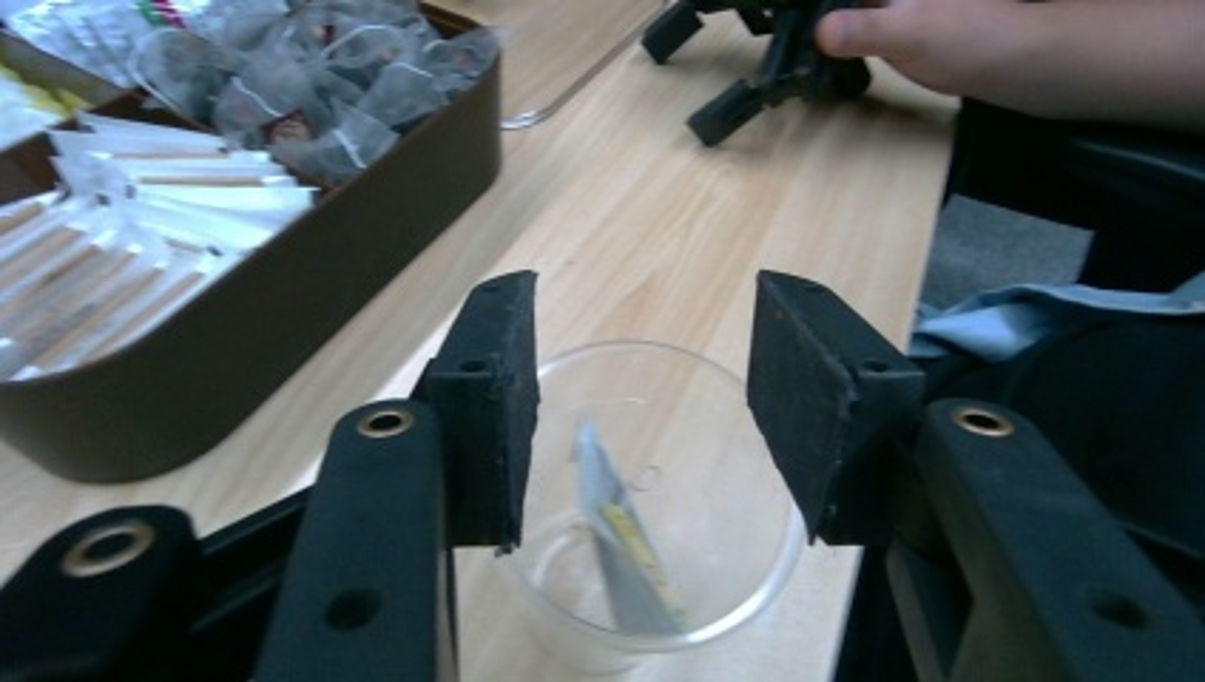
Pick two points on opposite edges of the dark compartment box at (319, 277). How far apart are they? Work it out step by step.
Actual size ≈ 22.1 cm
Edges: (35, 462), (497, 162)
Size in the image = sqrt((497 - 35)^2 + (462 - 162)^2) = 551 px
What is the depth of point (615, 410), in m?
0.256
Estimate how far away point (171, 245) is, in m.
0.213
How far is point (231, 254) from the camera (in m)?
0.213
